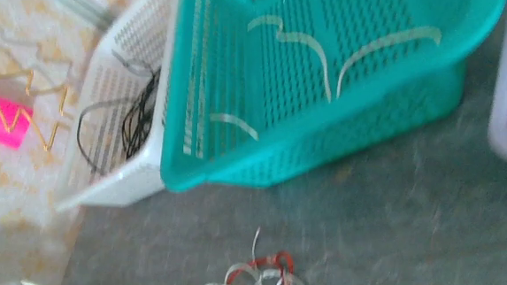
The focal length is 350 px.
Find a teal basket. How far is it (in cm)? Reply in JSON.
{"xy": [295, 74], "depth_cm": 38.7}
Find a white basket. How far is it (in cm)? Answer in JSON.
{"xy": [140, 36], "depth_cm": 60.9}
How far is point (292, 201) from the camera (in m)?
0.335
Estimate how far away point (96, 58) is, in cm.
63.0
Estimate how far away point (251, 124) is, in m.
0.400
